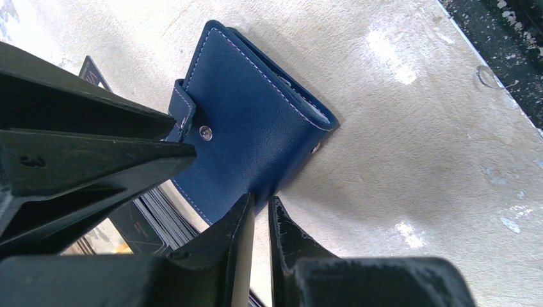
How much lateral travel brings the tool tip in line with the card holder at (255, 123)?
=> Close to 0.2 centimetres to the left.
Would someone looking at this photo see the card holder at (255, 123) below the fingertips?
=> No.
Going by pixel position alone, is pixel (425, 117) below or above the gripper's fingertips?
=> Pixel (425, 117) appears above the gripper's fingertips in the frame.
